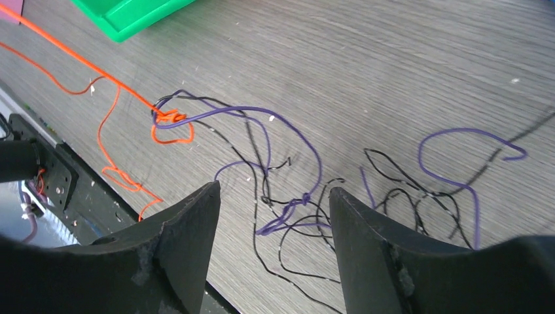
Compared with the jaws, the green bin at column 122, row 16 is off to the left.
Counting only the direction the gripper points, the green bin is ahead of the jaw tips by 20 cm.
